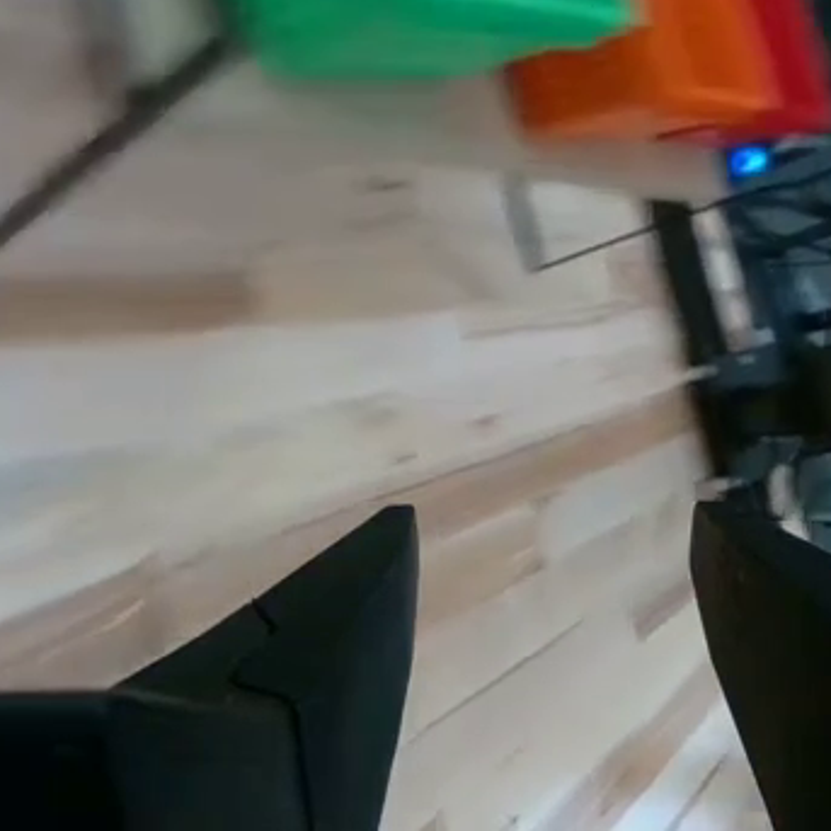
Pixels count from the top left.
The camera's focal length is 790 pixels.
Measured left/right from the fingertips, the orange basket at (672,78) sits 2.4 inches right.
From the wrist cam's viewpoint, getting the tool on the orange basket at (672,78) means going up.
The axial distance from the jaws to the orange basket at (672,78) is 8.6 inches.
